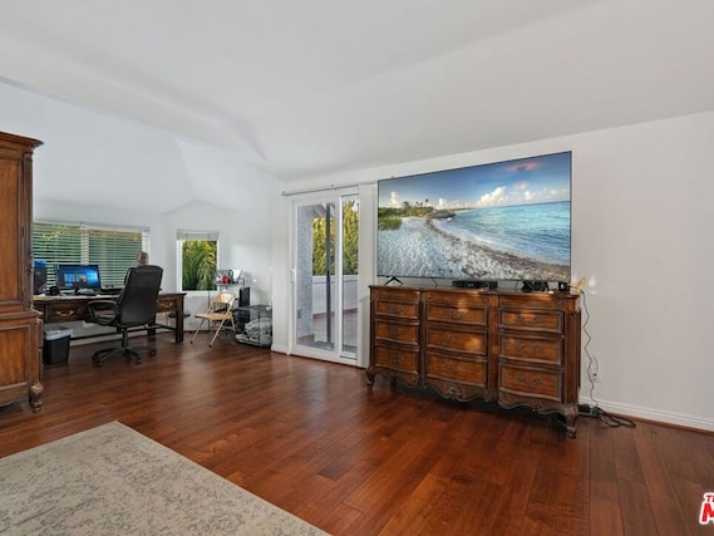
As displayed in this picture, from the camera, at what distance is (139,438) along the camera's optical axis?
2510 millimetres

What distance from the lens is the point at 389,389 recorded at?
11.7ft

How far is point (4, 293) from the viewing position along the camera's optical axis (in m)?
2.86

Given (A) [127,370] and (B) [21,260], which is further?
(A) [127,370]

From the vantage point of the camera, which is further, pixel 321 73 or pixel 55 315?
pixel 55 315

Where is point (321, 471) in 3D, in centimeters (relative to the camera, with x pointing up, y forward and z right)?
(-122, 214, -21)

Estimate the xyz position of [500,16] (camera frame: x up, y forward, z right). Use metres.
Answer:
(1.56, 2.21, 0.89)

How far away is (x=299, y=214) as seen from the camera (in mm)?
4985

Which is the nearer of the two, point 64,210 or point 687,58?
point 687,58

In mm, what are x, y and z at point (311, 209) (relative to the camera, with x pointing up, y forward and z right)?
(807, 4890, -617)

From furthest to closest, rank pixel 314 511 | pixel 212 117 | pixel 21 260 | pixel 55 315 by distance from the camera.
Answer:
pixel 55 315, pixel 212 117, pixel 21 260, pixel 314 511

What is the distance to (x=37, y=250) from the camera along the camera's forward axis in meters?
5.24

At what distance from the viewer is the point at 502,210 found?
310 cm

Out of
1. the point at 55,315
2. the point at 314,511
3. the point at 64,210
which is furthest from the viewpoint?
the point at 64,210

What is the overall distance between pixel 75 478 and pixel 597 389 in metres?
3.78

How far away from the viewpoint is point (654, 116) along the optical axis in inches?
109

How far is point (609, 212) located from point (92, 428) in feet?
14.5

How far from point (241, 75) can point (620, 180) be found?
128 inches

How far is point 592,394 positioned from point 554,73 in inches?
103

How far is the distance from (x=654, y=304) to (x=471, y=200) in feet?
5.45

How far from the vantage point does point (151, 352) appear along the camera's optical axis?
16.0 ft

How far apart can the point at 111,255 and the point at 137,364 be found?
8.36 feet

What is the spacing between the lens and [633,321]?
2896mm
